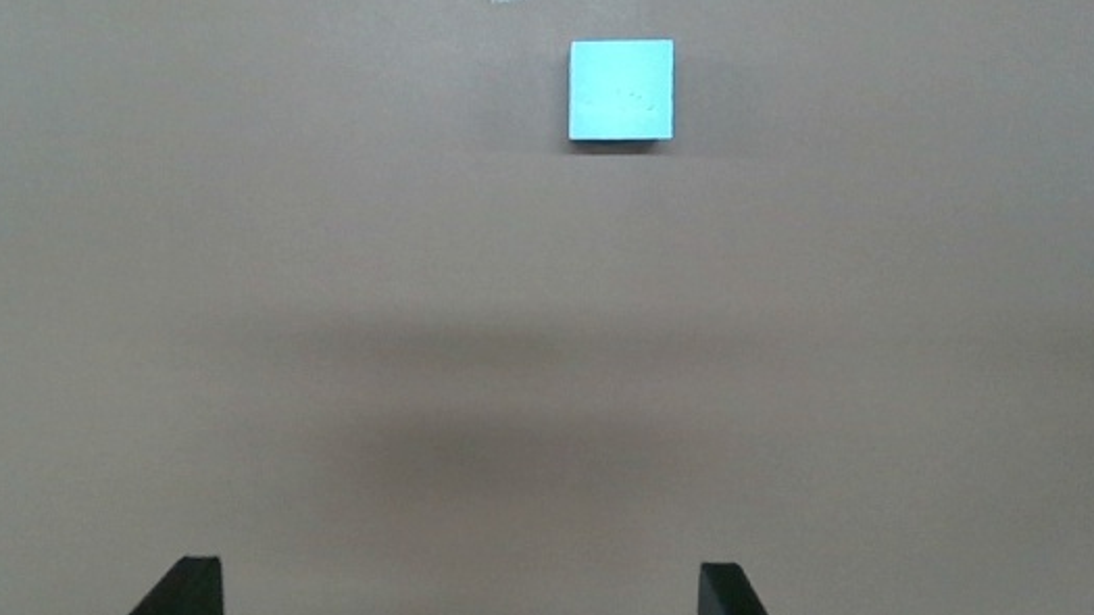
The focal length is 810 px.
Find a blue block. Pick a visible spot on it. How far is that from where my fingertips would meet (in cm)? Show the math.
Where the fingertips would meet: pixel (464, 577), depth ~ 16.4 cm
Blue block: pixel (622, 80), depth ~ 50.0 cm
Ahead = object depth - fingertip depth = 50.0 - 16.4 = 33.6 cm
Right of the fingertips ~ 7.7 cm
Down from the fingertips ~ -18.1 cm
Straight-line distance = sqrt(ahead**2 + right**2 + down**2) = sqrt(33.6**2 + 7.7**2 + (-18.1)**2) = 38.9 cm
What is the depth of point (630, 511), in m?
0.604
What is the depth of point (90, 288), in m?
0.583
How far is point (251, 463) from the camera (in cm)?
60.2
